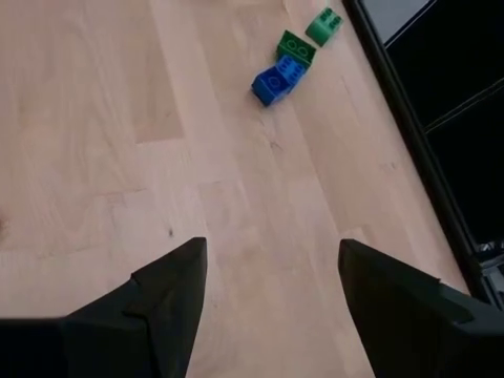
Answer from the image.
The TCP must translate sideways to align with the green block located at (293, 47), by 47 millimeters right.
In the eye-in-hand camera, the up/down gap between the gripper's aim and the blue block located at (289, 67) is 52 millimeters up.
To be level with the blue block located at (289, 67), the gripper must still advance 335 millimeters.
Relative to the gripper's fingertips, the green studded plastic brick located at (326, 24) is positioned 97 millimeters right, 107 millimeters up and 413 millimeters forward.
To point right at the blue brick located at (270, 84), the image-frame shift for the gripper is up.
